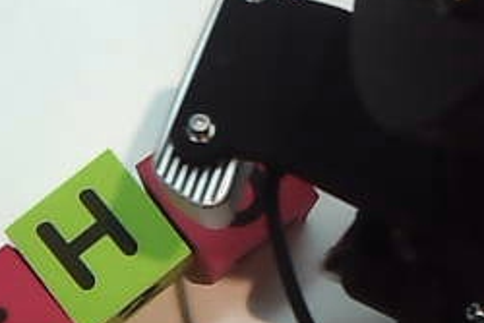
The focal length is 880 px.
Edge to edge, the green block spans 2.0 in.
